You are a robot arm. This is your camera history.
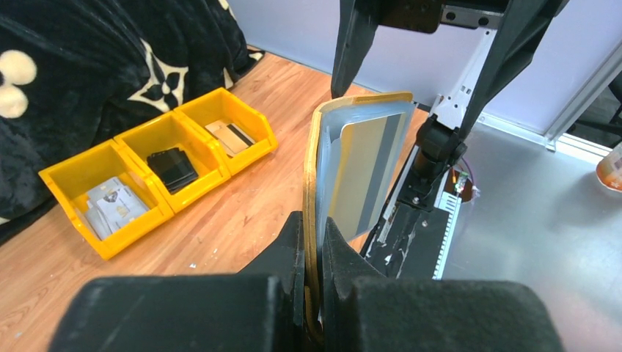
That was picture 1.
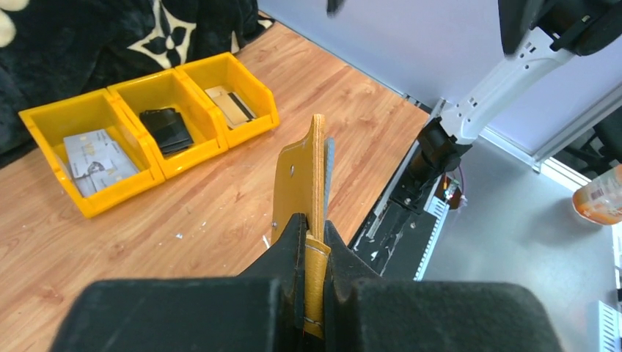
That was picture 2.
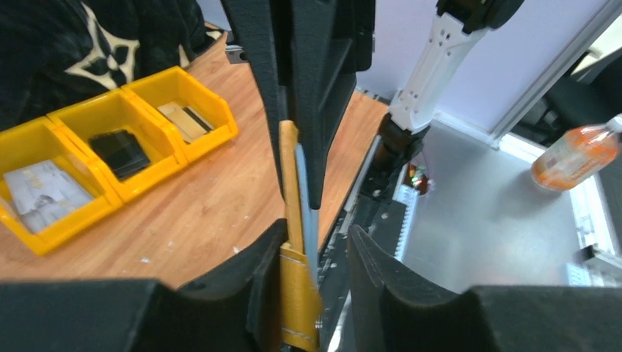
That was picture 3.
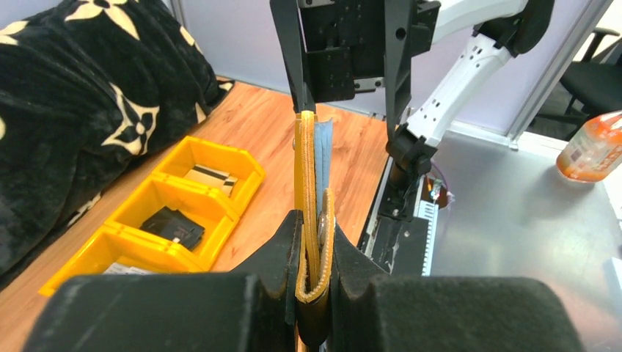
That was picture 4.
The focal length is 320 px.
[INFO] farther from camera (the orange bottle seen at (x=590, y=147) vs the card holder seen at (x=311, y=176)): the orange bottle
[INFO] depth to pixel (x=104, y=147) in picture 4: 57.4 cm
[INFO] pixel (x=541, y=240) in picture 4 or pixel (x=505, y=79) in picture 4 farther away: pixel (x=505, y=79) in picture 4
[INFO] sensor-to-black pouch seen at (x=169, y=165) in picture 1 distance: 61.6 cm
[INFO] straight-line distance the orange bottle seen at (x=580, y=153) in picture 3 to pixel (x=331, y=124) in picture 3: 80.2 cm
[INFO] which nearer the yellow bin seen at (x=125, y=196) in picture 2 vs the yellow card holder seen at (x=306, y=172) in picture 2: the yellow card holder
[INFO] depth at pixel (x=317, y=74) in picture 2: 80.3 cm
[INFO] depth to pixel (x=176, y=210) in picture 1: 53.4 cm
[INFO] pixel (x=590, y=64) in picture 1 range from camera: 66.3 cm
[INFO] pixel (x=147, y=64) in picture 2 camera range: 55.4 cm
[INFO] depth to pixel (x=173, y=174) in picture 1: 60.2 cm
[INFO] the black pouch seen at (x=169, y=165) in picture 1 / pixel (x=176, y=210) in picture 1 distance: 12.5 cm
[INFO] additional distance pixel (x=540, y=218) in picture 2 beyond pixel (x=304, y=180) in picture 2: 57.5 cm
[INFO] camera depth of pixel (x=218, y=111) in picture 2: 54.6 cm
